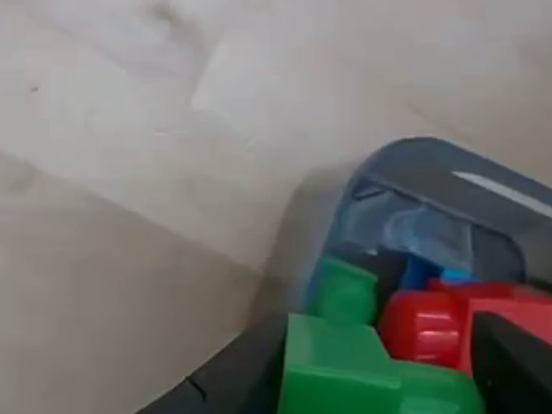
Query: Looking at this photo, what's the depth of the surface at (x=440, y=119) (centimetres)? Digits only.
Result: 23.8
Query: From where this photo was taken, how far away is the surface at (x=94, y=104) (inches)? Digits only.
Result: 8.3
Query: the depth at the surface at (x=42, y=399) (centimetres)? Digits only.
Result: 21.8
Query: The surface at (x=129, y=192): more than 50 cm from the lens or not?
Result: No.
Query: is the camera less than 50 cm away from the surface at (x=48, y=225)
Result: Yes.
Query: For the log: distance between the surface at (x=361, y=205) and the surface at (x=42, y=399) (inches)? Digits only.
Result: 6.0
